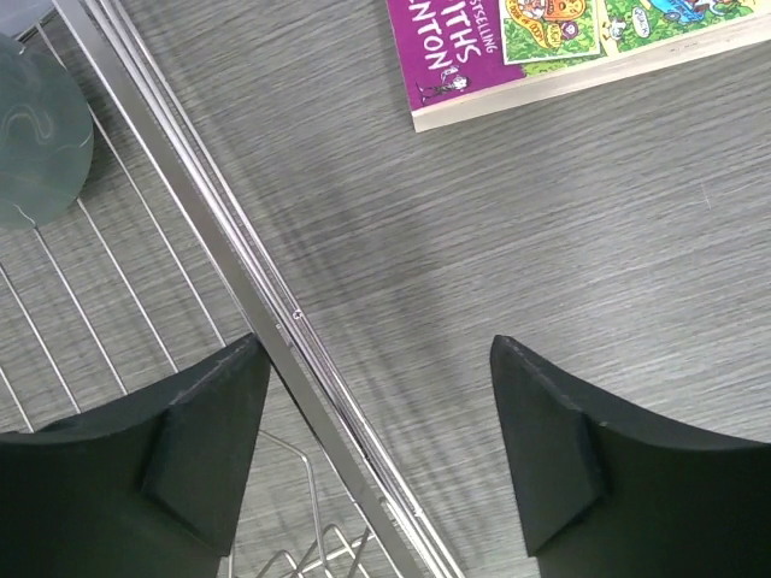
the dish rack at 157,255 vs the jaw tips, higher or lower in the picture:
higher
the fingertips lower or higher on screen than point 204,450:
higher
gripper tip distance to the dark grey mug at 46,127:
18.5 cm
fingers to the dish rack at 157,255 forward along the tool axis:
9.6 cm
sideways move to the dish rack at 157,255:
12.4 cm left
